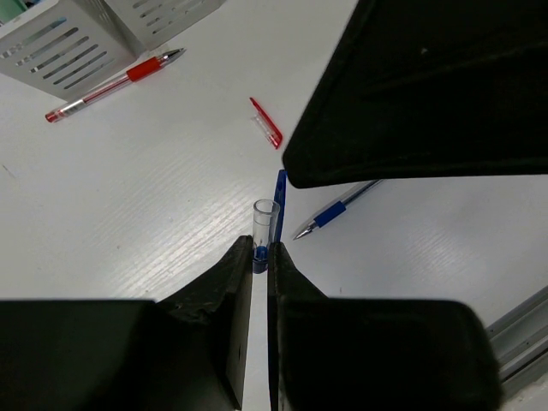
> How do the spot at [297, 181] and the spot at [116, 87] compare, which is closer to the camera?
the spot at [297, 181]
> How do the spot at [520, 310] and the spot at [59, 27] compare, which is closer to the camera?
the spot at [59, 27]
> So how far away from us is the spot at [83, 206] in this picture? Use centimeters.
30.7 centimeters
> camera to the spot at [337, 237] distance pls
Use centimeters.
30.6 centimeters
